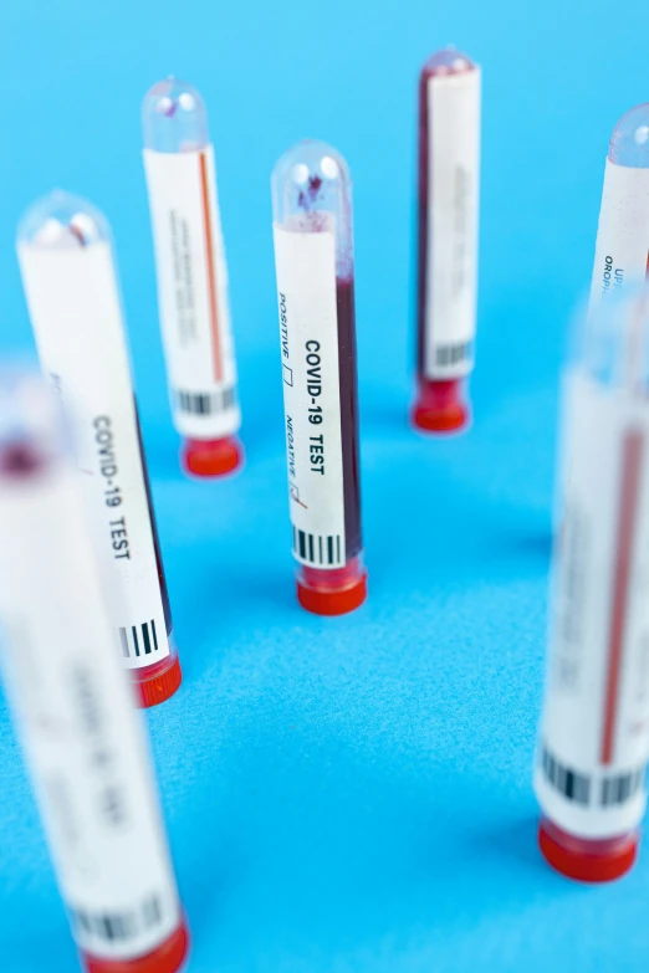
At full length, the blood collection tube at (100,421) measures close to 2.9 inches.
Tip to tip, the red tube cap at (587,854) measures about 0.5 inches.
